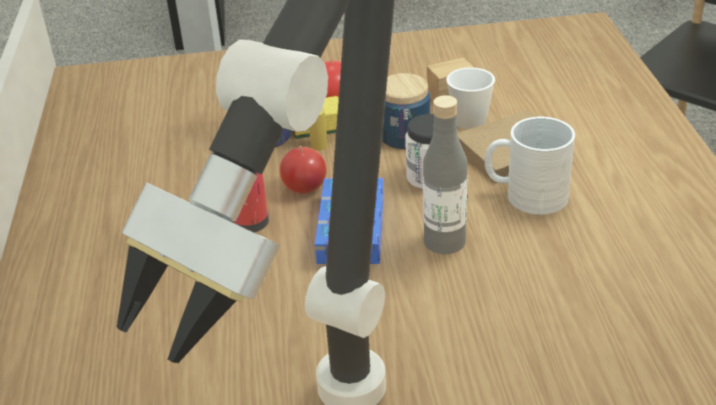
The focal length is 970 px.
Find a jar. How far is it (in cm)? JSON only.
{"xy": [404, 106], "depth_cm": 154.1}
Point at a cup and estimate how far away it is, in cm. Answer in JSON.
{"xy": [471, 95], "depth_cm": 158.0}
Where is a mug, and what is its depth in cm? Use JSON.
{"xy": [536, 168], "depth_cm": 138.6}
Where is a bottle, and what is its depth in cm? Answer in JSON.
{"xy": [445, 182], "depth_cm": 129.7}
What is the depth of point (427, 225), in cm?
135.7
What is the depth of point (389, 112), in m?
1.553
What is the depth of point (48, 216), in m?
1.491
